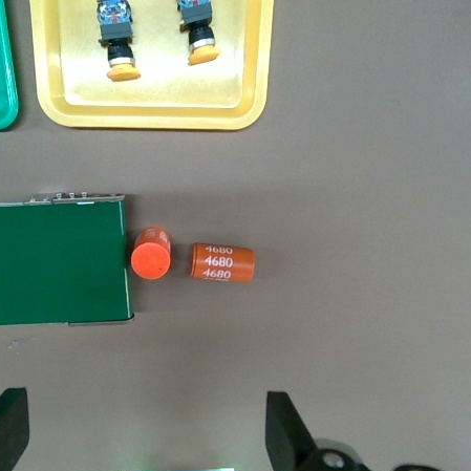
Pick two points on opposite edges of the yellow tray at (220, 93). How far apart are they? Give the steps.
Physical size ≈ 26.5 cm
Edges: (36, 65), (268, 65)
Apparent size = 268 - 36 = 232 px
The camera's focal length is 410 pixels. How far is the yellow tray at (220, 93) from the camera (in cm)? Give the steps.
Distance from the camera = focal length * physical size / apparent size = 410 * 26.5 / 232 = 46.8 cm
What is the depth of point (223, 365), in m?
0.61
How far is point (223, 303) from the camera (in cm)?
58.4
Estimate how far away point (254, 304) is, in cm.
58.5
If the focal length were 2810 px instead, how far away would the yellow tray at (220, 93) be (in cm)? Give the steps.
Distance from the camera = focal length * physical size / apparent size = 2810 * 26.5 / 232 = 321.0 cm
